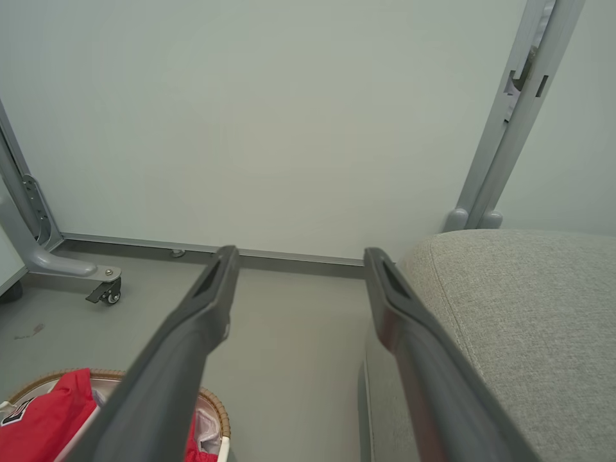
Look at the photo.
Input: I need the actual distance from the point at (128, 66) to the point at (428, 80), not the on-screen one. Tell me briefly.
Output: Straight line: 21.1 inches.
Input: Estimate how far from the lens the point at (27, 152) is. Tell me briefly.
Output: Roughly 25.4 inches.
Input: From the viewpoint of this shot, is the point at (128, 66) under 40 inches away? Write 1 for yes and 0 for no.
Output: 1
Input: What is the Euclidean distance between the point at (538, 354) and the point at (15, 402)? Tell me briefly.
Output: Estimated: 22.6 inches.
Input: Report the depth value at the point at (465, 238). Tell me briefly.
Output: Somewhere near 15.5 inches.
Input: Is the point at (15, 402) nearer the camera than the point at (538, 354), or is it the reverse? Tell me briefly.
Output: Should be the point at (538, 354).
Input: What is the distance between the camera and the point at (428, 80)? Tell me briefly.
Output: The depth is 21.5 inches.
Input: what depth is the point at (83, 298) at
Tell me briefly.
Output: About 27.6 inches from the camera.
